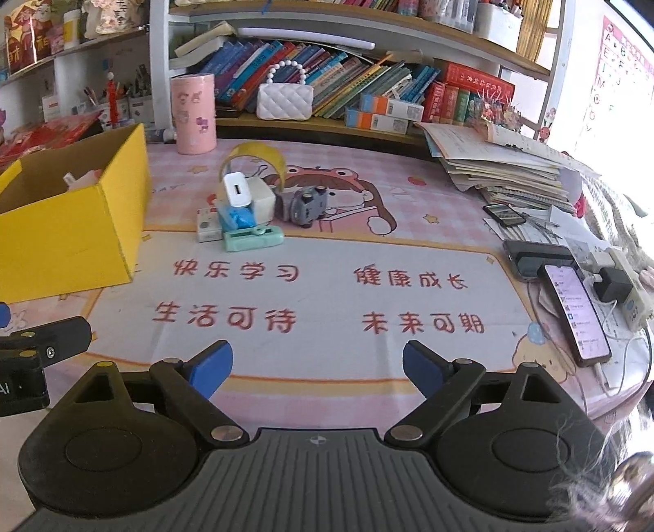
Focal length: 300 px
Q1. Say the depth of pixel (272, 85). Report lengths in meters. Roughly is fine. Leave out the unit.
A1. 0.58

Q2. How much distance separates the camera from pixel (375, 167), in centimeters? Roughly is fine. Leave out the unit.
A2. 57

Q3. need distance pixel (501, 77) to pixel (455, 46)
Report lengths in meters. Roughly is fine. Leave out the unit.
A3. 0.27

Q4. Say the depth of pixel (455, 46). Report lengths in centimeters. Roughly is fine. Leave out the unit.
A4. 57

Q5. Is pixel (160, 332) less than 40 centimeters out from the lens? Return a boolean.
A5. True

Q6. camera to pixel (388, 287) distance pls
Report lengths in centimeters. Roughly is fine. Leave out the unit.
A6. 32

